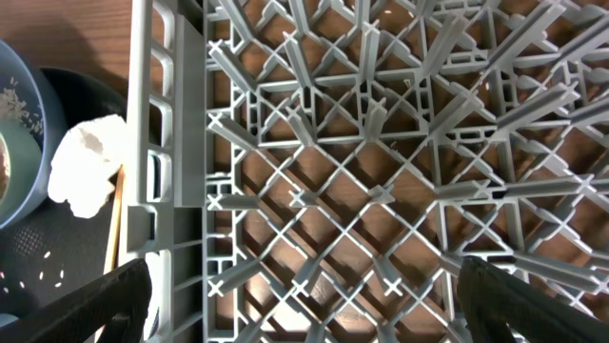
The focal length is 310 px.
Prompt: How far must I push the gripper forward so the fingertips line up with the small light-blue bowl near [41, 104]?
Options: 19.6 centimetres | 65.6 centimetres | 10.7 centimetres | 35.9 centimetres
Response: 19.6 centimetres

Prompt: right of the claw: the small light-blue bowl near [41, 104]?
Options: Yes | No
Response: No

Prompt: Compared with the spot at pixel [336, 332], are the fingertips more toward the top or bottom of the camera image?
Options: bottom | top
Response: top

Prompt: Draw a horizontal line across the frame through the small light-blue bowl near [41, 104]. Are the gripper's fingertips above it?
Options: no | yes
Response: no

